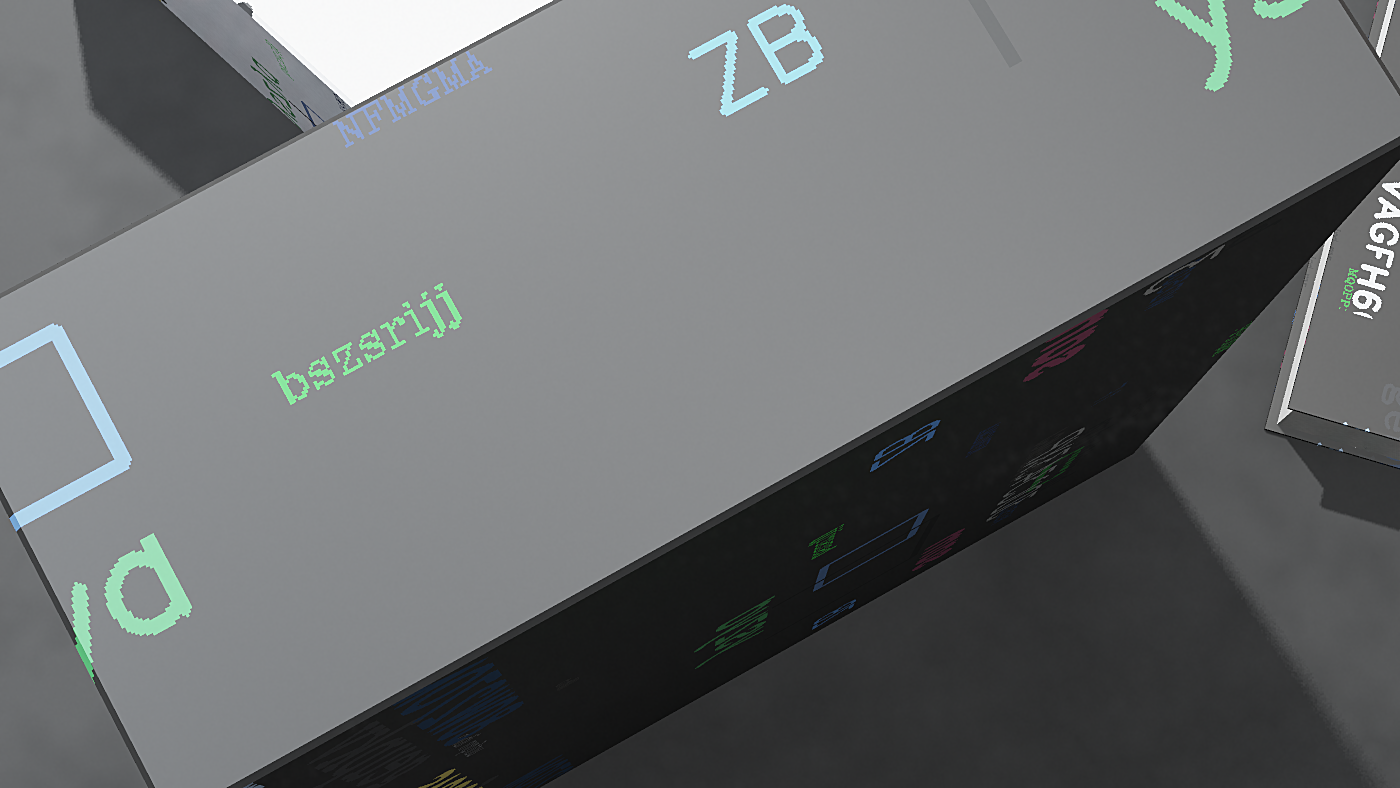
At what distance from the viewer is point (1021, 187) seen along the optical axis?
0.303m

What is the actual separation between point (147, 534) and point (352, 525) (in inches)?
0.89

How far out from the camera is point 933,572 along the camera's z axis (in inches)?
20.05

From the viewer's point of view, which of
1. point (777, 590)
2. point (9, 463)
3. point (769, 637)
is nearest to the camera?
point (9, 463)

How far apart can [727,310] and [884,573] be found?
17.3cm

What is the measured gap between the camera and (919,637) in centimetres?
50.7

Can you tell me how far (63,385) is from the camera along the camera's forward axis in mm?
299

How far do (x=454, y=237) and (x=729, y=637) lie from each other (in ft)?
0.456

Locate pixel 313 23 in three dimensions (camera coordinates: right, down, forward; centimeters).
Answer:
(-6.6, -6.3, 45.4)

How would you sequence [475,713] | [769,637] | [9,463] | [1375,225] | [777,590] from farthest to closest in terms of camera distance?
1. [1375,225]
2. [769,637]
3. [777,590]
4. [475,713]
5. [9,463]

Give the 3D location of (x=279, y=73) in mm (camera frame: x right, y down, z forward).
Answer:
(-76, -58, 485)

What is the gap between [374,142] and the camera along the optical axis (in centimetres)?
30.4

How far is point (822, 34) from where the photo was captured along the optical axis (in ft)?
1.007

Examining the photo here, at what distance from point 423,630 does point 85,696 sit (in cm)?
23.0

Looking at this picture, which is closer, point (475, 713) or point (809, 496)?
point (809, 496)

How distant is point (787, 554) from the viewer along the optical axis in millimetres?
360

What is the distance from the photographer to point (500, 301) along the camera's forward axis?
0.301 metres

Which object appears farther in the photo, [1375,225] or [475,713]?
[1375,225]

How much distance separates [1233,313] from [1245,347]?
145mm

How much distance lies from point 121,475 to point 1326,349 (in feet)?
0.883

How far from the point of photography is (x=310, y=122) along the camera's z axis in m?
0.507

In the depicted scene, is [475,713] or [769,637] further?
[769,637]

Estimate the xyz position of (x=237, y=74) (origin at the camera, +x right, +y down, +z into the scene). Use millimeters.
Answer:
(-92, -63, 529)
